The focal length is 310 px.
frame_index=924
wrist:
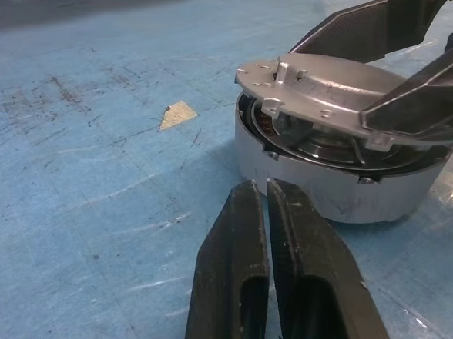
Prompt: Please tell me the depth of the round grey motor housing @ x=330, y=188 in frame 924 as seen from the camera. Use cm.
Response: around 11.3 cm

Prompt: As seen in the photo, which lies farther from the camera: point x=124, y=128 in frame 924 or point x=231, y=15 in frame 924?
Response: point x=231, y=15 in frame 924

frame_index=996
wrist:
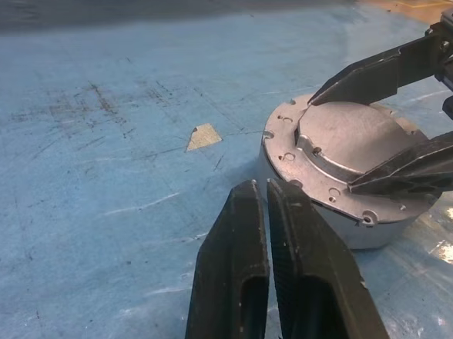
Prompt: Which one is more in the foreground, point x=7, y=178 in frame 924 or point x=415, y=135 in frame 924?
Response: point x=415, y=135 in frame 924

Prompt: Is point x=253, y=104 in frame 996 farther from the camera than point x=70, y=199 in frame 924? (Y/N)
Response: Y

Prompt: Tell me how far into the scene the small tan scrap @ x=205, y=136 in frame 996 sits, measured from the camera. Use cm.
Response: around 22.3 cm

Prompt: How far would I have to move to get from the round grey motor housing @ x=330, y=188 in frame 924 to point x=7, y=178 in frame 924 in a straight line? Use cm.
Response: around 15.3 cm

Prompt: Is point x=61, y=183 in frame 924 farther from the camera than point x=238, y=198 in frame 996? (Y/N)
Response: Y

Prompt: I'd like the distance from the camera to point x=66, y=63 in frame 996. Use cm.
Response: around 30.1 cm

